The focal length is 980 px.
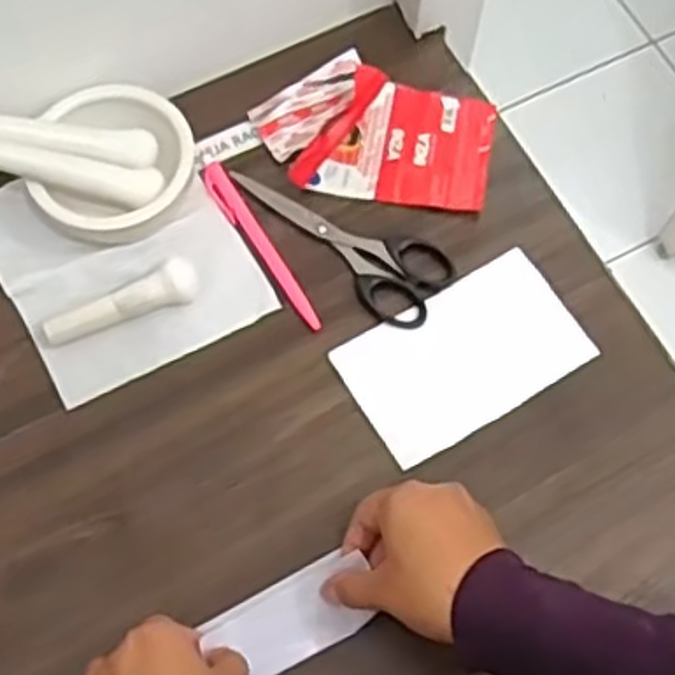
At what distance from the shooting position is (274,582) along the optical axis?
52.8 centimetres

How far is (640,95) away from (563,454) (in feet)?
4.141

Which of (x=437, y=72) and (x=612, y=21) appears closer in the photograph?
(x=437, y=72)

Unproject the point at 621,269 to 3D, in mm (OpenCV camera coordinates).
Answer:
(430, -102, 1490)

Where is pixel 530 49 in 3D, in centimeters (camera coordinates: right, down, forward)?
(35.0, -51.8, 181.6)

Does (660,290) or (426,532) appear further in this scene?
(660,290)

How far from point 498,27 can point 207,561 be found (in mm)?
1514

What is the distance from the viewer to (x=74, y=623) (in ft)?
1.715

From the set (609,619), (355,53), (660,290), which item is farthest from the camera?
(660,290)

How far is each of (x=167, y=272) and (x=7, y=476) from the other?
147mm

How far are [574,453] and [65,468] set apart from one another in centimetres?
29.1

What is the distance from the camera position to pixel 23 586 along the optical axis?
526 millimetres

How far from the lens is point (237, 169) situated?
25.00 inches

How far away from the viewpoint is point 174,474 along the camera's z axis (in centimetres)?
55.4

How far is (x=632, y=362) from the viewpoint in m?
0.577

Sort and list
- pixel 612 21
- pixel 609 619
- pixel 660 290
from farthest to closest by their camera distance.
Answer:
pixel 612 21
pixel 660 290
pixel 609 619

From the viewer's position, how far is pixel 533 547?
53.6 cm

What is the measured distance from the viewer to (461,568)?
441 millimetres

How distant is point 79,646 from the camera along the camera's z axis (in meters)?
0.519

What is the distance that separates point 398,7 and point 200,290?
0.826 feet

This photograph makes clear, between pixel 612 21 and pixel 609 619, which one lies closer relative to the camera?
pixel 609 619

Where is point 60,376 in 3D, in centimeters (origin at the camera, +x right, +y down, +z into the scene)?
(-16.2, 2.3, 57.4)

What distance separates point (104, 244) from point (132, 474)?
14.4 centimetres
